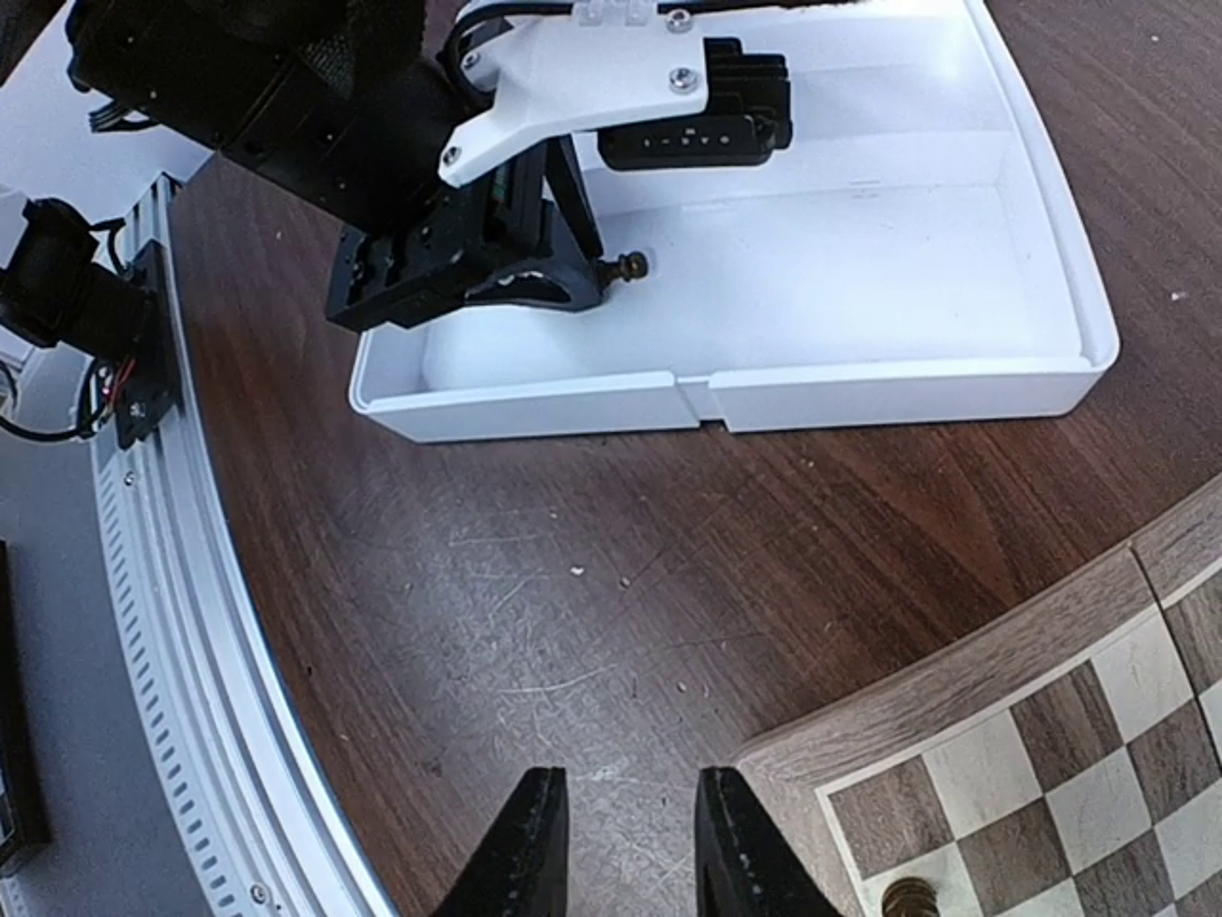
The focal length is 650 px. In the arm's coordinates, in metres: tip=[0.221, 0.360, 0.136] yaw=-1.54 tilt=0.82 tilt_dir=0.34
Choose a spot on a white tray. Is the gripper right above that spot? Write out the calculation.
White tray: pixel (898, 272)
Spot straight below the gripper: (746, 735)
Offset right in the image ≈ 0.074 m
Offset up in the image ≈ 0.163 m
Image right, in the arm's axes = (cos(yaw), sin(yaw)) = (cos(-1.54), sin(-1.54)) = (0.031, -1.000)
Image up, in the arm's axes = (-sin(yaw), cos(yaw)) = (1.000, 0.031)
Move = offset right × image right + offset up × image up = 0.074 × (0.031, -1.000) + 0.163 × (1.000, 0.031) = (0.165, -0.069) m
Target = tip + move = (0.221, 0.360) + (0.165, -0.069) = (0.386, 0.291) m
Length of the move = √(0.165² + (-0.069)²) = 0.179 m
Lined up (within 0.02 m)? 0.179 ≥ 0.02, so no
